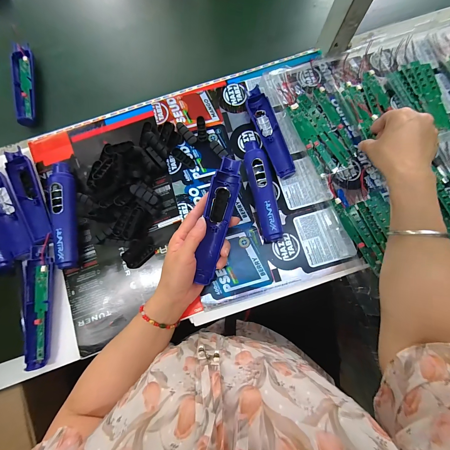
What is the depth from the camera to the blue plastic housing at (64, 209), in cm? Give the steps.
Edges: (59, 162), (68, 268)
Physical span parallel to the image plane ≈ 16.9 cm
Apparent span = sqrt((68 - 59)^2 + (268 - 162)^2) = 106 px
Focal length ≈ 230 px
Distance = focal length * physical span / apparent span = 230 * 16.9 / 106 = 36.7 cm
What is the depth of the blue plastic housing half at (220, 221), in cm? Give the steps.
Edges: (233, 159), (196, 284)
Physical span parallel to the image plane ≈ 17.9 cm
Apparent span = sqrt((233 - 196)^2 + (284 - 159)^2) = 130 px
Distance = focal length * physical span / apparent span = 230 * 17.9 / 130 = 31.7 cm
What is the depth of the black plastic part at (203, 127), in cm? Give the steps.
Edges: (201, 116), (203, 142)
Physical span parallel to the image plane ≈ 4.5 cm
Apparent span = sqrt((203 - 201)^2 + (142 - 116)^2) = 26 px
Distance = focal length * physical span / apparent span = 230 * 4.5 / 26 = 39.8 cm
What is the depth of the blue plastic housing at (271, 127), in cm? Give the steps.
Edges: (251, 90), (290, 176)
Physical span parallel to the image plane ≈ 16.3 cm
Apparent span = sqrt((290 - 251)^2 + (176 - 90)^2) = 94 px
Distance = focal length * physical span / apparent span = 230 * 16.3 / 94 = 39.9 cm
